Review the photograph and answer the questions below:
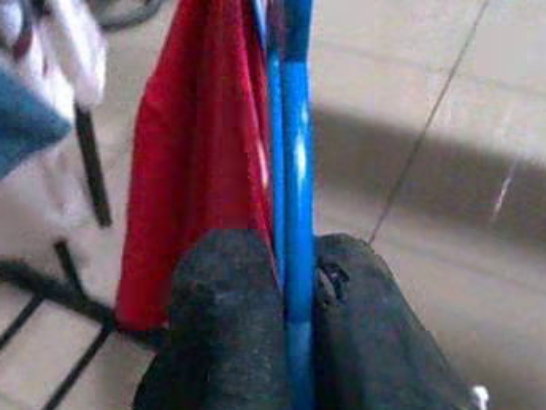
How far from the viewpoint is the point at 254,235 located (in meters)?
0.08

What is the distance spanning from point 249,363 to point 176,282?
0.02m

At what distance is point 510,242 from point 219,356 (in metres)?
1.04

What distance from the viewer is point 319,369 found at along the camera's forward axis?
0.07 metres

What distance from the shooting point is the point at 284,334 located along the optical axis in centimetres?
6.9

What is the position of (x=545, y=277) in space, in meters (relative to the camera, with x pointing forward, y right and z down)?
(0.987, 0.404, 0.109)

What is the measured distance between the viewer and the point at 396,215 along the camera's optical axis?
3.531ft

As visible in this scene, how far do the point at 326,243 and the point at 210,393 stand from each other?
0.03 m

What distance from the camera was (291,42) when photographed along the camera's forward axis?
84 millimetres

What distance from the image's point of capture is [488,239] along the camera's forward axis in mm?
1037

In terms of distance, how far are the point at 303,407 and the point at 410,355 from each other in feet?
0.04

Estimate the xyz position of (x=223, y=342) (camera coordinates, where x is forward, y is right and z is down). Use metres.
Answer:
(0.064, -0.005, 0.014)

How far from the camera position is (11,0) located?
55.9cm

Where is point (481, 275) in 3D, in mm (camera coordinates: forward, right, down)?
(994, 313, 108)

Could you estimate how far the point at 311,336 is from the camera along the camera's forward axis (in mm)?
74

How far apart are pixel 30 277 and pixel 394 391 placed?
42.34 inches

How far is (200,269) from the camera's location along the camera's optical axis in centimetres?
7.4

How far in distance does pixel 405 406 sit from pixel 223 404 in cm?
1.7
